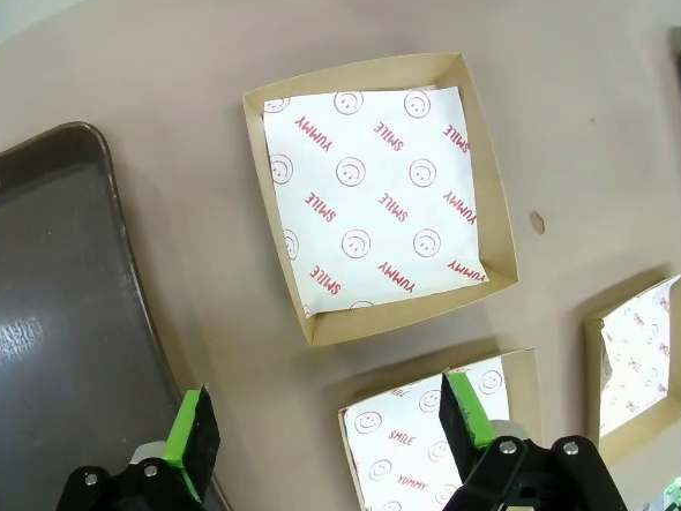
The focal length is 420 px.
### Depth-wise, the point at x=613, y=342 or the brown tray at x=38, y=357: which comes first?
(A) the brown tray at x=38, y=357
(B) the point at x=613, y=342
A

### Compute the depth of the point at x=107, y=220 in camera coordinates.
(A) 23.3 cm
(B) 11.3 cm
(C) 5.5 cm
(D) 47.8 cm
A

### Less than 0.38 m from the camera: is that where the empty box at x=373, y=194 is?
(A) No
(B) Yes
B

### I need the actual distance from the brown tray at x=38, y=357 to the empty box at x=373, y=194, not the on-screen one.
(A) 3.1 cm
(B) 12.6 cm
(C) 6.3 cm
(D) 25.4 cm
D

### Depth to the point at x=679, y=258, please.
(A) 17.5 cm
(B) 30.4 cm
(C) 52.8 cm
B

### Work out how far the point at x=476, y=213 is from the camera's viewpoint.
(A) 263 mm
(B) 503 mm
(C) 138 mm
A

